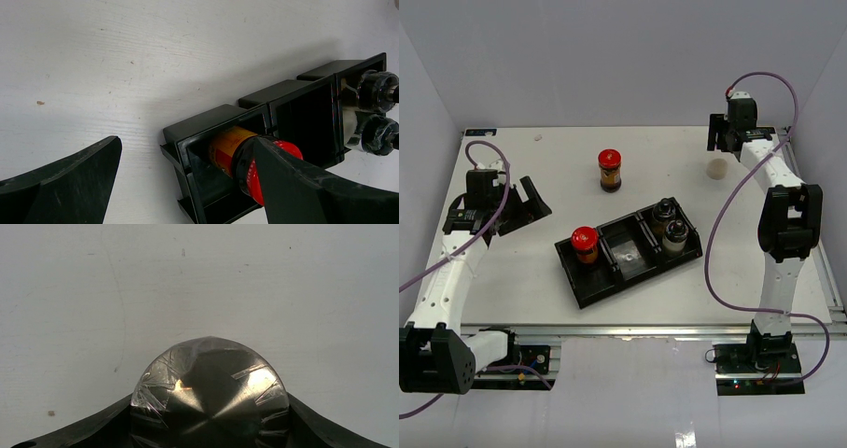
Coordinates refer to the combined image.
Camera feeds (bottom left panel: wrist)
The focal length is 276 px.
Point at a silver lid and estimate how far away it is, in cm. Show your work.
Location: (209, 424)
Endpoints: (131, 417), (288, 417)
Apparent size = 288 − 131 = 157 px
Real size ≈ 6.5 cm
Depth = focal length × real size / apparent size = 276 × 6.5 / 157 = 11.4 cm
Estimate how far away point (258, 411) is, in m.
0.113
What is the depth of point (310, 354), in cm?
27.5
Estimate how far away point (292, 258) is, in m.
0.276
